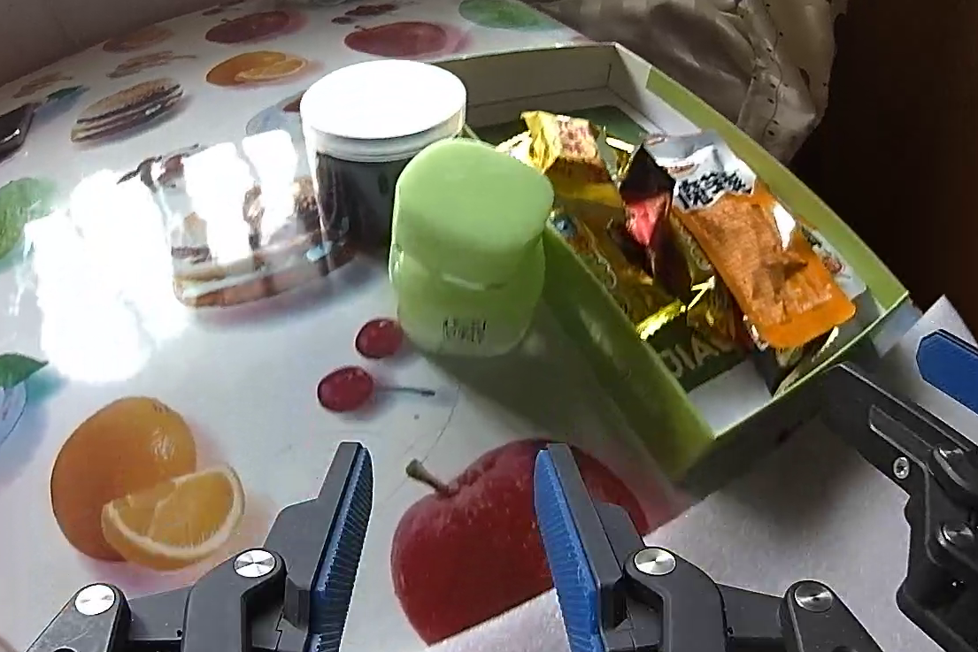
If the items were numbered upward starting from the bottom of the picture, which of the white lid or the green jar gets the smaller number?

the green jar

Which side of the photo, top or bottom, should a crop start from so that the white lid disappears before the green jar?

top

